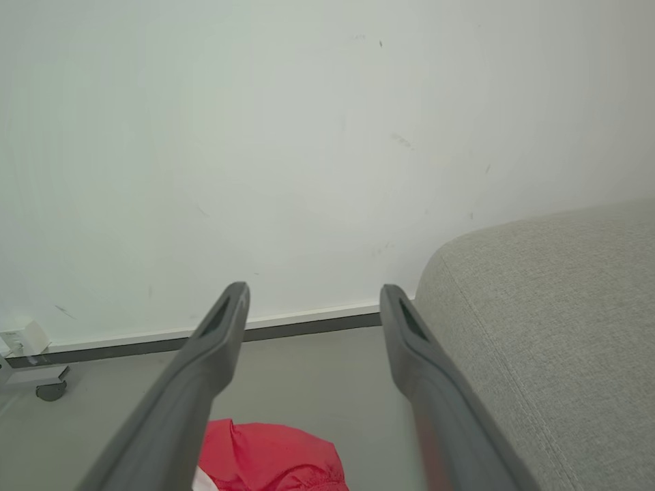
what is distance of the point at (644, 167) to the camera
64.4 centimetres.
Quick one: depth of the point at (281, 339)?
84.9 centimetres.
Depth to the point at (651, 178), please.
65.2 centimetres.
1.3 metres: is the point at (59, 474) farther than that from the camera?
Nope.
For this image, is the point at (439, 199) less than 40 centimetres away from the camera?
Nope.
